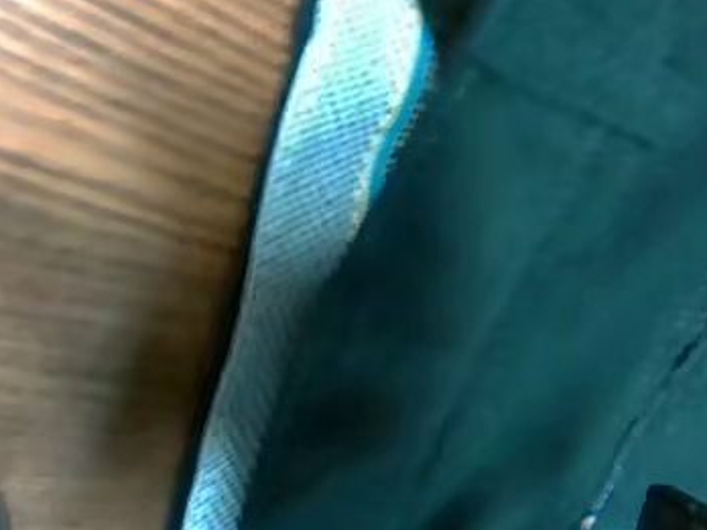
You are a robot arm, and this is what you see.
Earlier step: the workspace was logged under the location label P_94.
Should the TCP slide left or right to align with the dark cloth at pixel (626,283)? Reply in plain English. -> I'm going with right.
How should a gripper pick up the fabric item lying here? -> Pinch a fold of it gently and lift slowly so that it doesn't snag or slip.
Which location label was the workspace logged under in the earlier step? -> The workspace was logged under the label P_94.
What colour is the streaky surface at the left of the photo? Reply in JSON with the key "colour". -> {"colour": "brown"}
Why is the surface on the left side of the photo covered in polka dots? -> It isn't polka-dotted; it has a streaky, wood-like grain.
